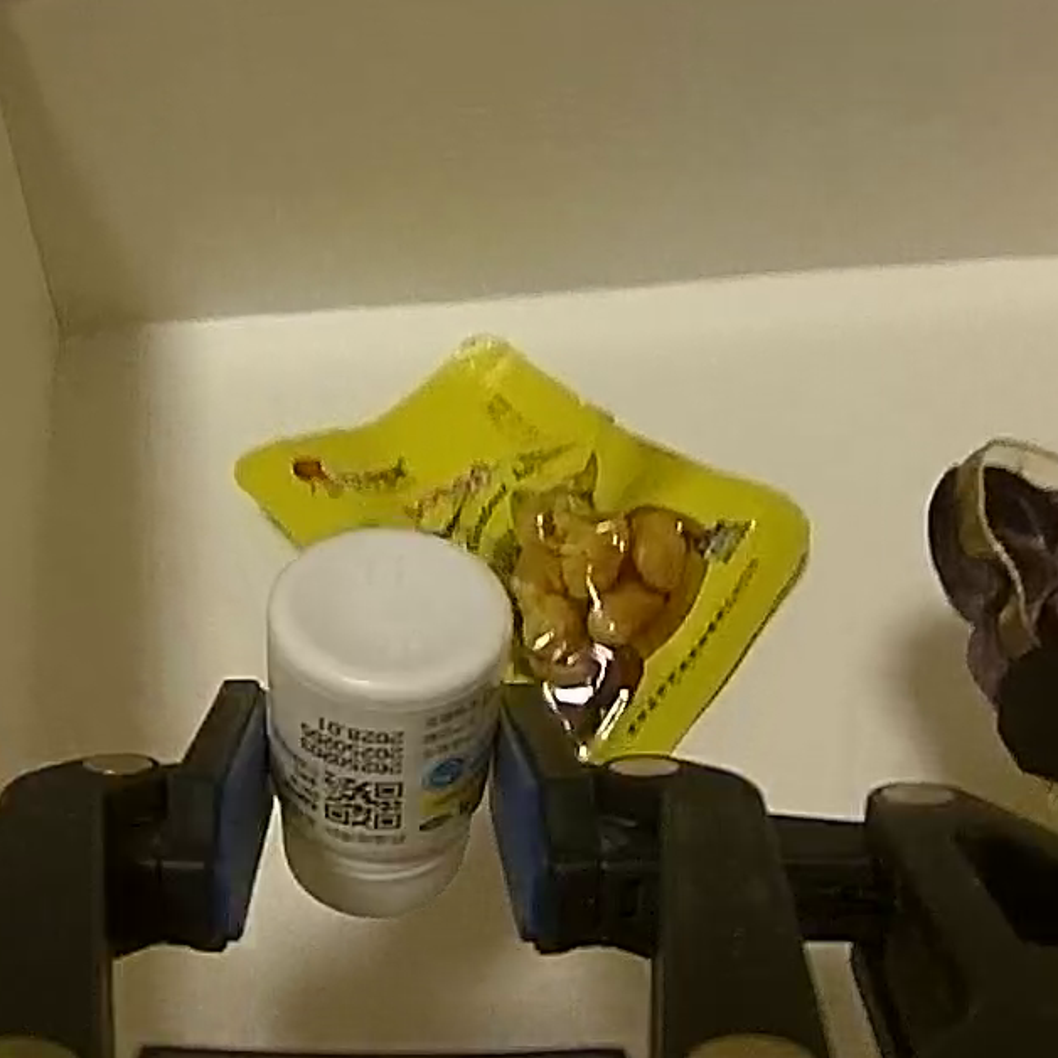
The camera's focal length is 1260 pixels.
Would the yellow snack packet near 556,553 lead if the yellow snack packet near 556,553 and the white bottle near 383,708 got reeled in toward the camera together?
No
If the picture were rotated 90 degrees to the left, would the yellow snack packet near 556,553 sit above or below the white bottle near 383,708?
Above
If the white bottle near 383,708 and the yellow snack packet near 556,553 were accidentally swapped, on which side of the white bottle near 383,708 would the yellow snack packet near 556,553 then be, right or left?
Left
